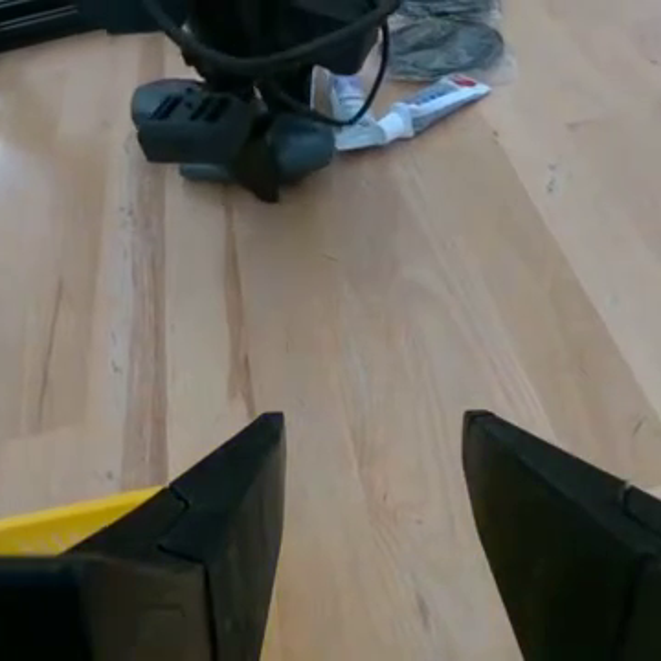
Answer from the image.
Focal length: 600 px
Measure the sideways offset of the yellow basket near (41, 533) from the jaws. Give it in centimetres. Digits only. Positive means right.
-11.8

From where this photo was taken, how far away is the yellow basket near (41, 533) in centimetres? Digits only.
23.2

